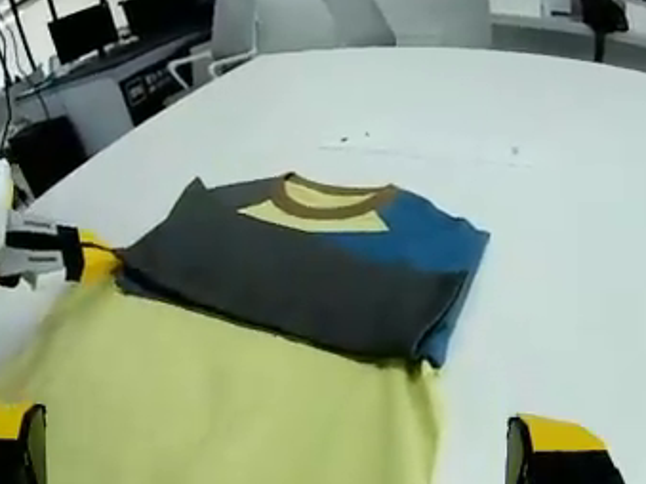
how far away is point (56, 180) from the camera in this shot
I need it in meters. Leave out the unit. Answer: 2.24
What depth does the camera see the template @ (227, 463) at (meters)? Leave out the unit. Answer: 0.21
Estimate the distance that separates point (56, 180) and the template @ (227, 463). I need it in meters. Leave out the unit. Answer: 2.72
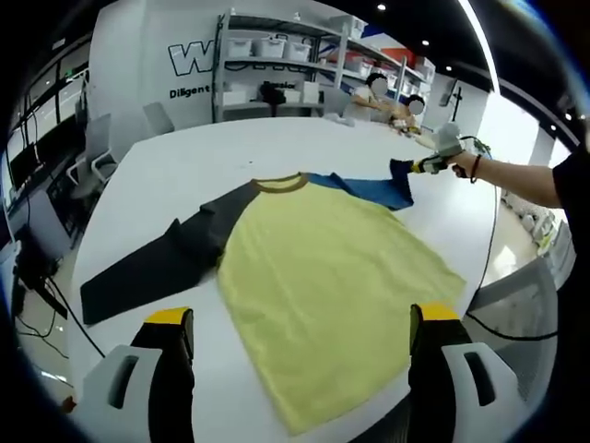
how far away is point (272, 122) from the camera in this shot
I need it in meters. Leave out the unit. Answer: 0.94
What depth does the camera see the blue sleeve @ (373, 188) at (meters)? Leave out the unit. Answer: 0.47
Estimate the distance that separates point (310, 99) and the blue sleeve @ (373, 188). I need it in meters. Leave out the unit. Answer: 2.29
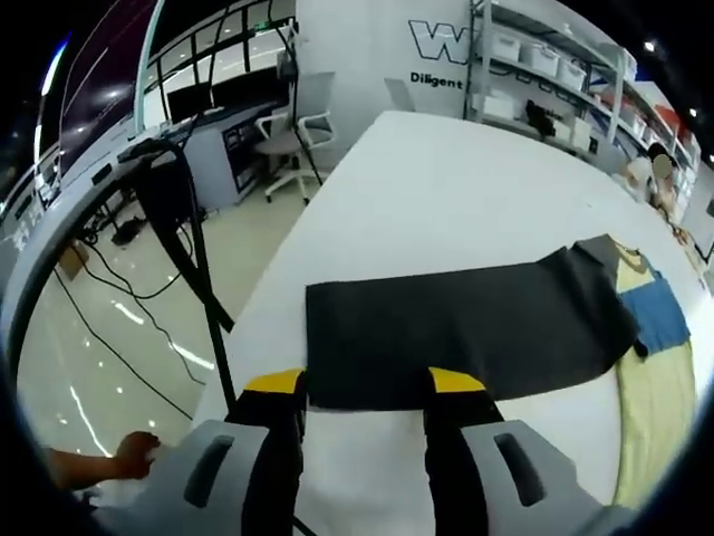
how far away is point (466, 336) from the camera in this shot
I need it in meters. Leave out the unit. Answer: 0.15
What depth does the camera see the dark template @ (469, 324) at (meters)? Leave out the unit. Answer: 0.15
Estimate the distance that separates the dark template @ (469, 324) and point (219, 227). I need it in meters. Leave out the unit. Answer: 1.93
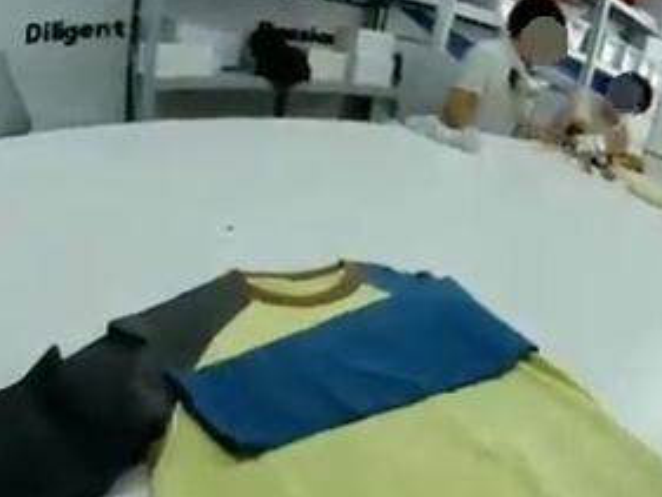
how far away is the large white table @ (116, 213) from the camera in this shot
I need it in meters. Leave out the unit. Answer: 0.58
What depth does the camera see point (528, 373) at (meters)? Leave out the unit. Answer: 0.40
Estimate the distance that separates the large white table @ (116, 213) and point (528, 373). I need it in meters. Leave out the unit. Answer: 0.50
